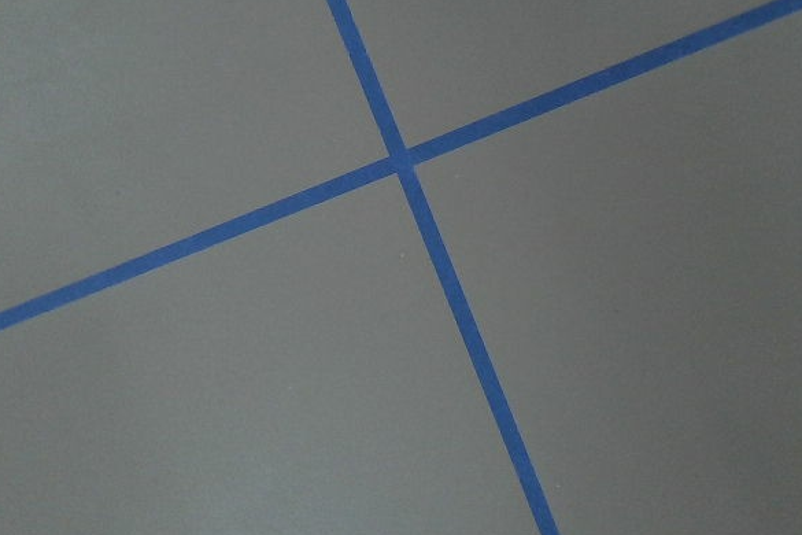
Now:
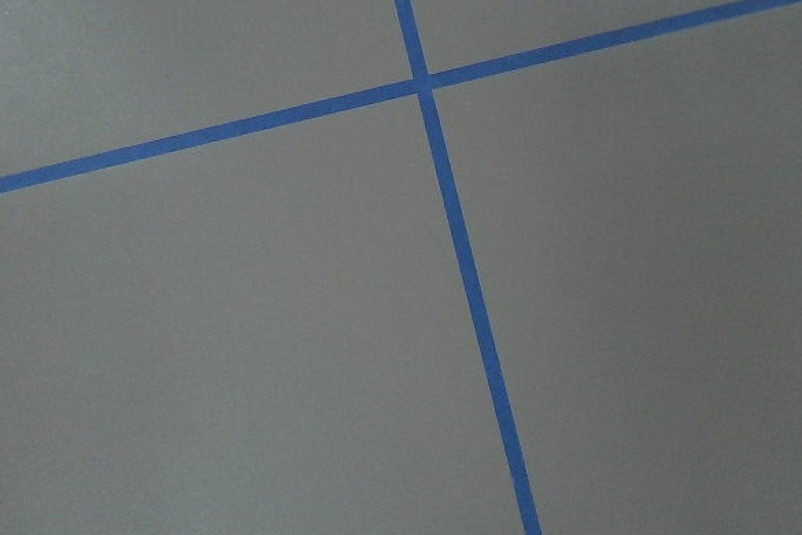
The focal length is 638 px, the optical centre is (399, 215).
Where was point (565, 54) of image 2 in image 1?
[561, 101]
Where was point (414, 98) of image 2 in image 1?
[394, 177]
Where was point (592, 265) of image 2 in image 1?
[621, 340]
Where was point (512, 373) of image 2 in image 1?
[544, 469]
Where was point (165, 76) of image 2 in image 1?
[116, 192]
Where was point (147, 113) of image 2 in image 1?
[104, 236]
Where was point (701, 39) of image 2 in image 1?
[722, 59]
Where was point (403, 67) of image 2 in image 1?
[378, 148]
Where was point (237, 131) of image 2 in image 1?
[205, 242]
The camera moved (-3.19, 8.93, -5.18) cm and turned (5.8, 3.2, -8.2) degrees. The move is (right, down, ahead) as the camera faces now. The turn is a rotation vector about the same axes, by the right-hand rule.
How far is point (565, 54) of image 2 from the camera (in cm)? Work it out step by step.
Match in image 1: (561, 101)
Lens distortion: small
Without the rotation = (561, 101) rotated by (-5.8, -3.2, 8.2) degrees = (532, 189)
Parallax in y = 189 - 54 = 135 px
Pixels from centre = 189 - 215 = -26 px
Depth = (focal length × move down - pixels from centre × move ahead) / parallax = (638 × 8.93 - (-26) × (-5.18)) / 135 = (5697.34 - 134.68) / 135 = 5562.66 / 135 = 41.2 cm
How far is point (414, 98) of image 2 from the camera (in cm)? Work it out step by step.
Match in image 1: (394, 177)
Lens distortion: small
Without the rotation = (394, 177) rotated by (-5.8, -3.2, 8.2) degrees = (359, 239)
Parallax in y = 239 - 98 = 141 px
Pixels from centre = 239 - 215 = 24 px
Depth = (focal length × move down - pixels from centre × move ahead) / parallax = (638 × 8.93 - 24 × (-5.18)) / 141 = (5697.34 - (-124.32)) / 141 = 5821.66 / 141 = 41.3 cm
